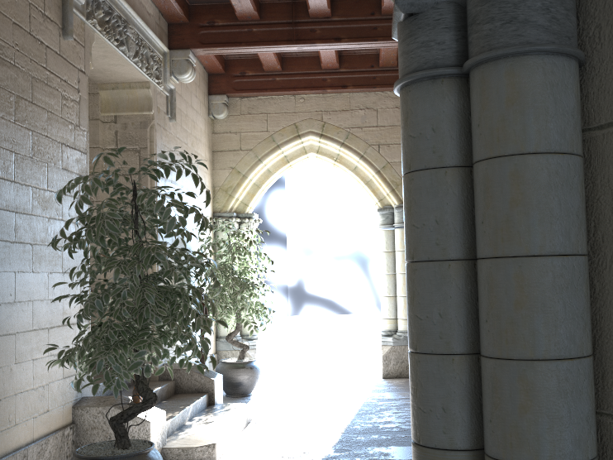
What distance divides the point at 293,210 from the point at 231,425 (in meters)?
5.03

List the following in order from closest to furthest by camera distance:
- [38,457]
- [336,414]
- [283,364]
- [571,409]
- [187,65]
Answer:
[571,409] < [38,457] < [336,414] < [187,65] < [283,364]

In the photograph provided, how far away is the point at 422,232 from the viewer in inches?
72.3

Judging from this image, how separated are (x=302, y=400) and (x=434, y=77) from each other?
188 inches

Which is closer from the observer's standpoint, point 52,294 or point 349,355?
point 52,294

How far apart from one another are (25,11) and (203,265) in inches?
59.3

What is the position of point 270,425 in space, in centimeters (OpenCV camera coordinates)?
(-25, 138, 518)

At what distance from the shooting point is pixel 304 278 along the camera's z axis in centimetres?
938

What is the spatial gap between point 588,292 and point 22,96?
2828mm

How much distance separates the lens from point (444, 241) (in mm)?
1802

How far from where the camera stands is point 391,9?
5.84 m

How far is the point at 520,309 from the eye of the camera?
1.62 metres

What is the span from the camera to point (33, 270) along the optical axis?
357 cm

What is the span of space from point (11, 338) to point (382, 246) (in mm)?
4797

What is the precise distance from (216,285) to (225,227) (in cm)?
381

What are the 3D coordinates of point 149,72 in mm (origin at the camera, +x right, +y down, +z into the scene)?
(-1153, -1156, 5473)

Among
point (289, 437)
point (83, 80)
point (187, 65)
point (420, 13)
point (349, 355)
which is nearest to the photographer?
point (420, 13)

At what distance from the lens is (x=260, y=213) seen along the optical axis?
9487mm

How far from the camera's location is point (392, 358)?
7348 mm

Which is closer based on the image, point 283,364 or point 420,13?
point 420,13

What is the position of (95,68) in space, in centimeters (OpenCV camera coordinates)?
(-147, -113, 521)

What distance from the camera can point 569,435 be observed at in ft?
5.21

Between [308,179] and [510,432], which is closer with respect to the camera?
[510,432]
